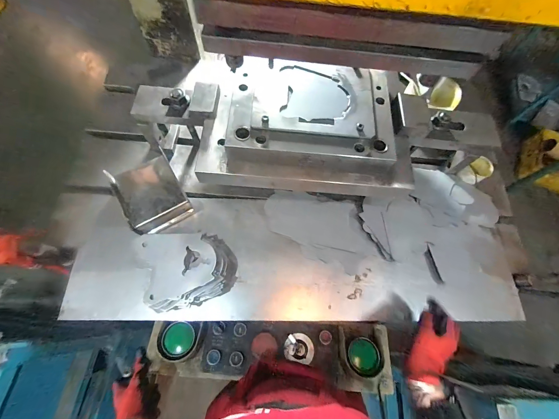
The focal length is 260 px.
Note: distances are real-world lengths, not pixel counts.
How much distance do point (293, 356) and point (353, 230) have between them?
12.33 inches

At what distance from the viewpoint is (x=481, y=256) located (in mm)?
601

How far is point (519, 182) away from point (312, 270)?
1.73 metres

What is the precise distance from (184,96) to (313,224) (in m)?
0.40

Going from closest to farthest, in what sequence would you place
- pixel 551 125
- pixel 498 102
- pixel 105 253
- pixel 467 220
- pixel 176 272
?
1. pixel 176 272
2. pixel 105 253
3. pixel 467 220
4. pixel 551 125
5. pixel 498 102

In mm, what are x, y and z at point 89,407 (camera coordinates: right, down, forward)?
(-593, 622, 813)

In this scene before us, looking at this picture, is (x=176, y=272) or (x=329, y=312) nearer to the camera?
(x=176, y=272)

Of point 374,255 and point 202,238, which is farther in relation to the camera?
point 374,255

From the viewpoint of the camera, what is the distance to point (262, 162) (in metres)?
0.49

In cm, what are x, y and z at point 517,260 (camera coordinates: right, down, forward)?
(56.9, 12.2, 61.9)

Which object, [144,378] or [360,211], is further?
[360,211]

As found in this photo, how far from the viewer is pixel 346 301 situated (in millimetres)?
565

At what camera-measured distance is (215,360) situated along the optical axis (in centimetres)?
56.8

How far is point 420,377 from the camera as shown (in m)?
0.42

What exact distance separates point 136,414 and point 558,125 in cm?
245.4

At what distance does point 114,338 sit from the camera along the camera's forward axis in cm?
86.4

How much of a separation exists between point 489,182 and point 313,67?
23.78 inches

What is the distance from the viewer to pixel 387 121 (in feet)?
1.68

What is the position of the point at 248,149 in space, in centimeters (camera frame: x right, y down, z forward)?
(-5.7, -11.0, 47.3)

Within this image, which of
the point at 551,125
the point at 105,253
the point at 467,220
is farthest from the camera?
the point at 551,125

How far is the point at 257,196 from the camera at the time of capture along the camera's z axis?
644mm

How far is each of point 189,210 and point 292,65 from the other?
1.278 feet

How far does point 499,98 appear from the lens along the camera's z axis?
202.4 centimetres
